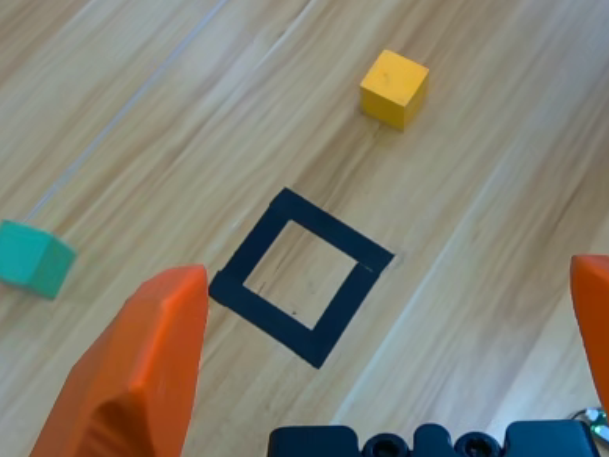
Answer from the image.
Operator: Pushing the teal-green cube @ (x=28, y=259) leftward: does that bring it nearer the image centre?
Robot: no
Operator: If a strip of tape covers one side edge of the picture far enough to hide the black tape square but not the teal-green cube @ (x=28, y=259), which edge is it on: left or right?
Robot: right
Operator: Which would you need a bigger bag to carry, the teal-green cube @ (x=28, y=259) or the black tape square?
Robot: the black tape square
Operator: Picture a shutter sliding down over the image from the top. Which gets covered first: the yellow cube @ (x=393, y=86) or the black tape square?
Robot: the yellow cube
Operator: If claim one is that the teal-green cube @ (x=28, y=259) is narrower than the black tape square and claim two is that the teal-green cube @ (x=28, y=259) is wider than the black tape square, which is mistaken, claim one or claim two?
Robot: claim two
